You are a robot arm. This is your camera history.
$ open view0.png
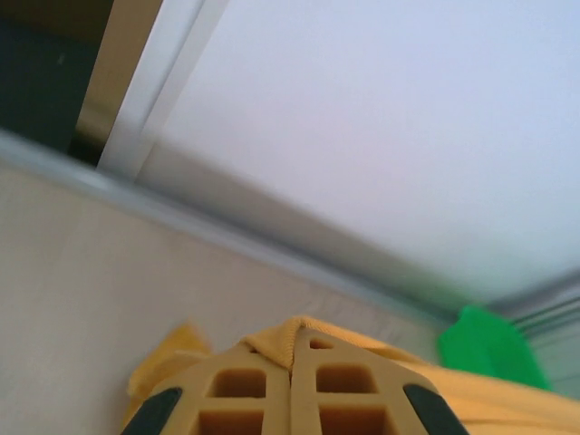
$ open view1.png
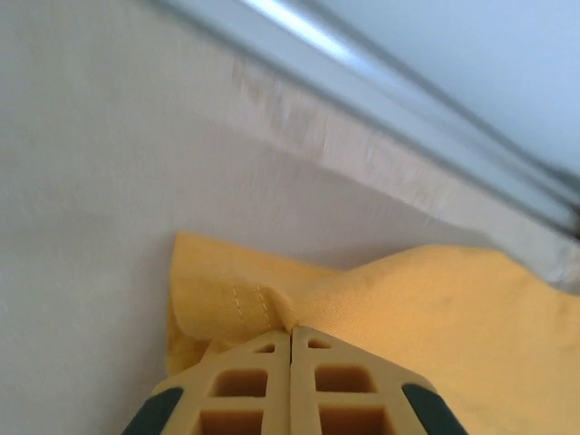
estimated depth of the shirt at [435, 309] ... 0.19 m
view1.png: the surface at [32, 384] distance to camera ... 0.11 m
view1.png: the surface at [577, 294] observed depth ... 0.30 m
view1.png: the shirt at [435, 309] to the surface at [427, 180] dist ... 0.07 m
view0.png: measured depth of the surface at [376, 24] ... 0.42 m
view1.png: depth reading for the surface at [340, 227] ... 0.17 m
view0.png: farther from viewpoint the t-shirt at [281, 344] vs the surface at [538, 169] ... the surface at [538, 169]
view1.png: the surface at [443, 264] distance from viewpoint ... 0.19 m
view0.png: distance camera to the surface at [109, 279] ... 0.45 m
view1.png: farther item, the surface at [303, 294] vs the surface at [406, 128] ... the surface at [406, 128]
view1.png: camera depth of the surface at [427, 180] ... 0.21 m
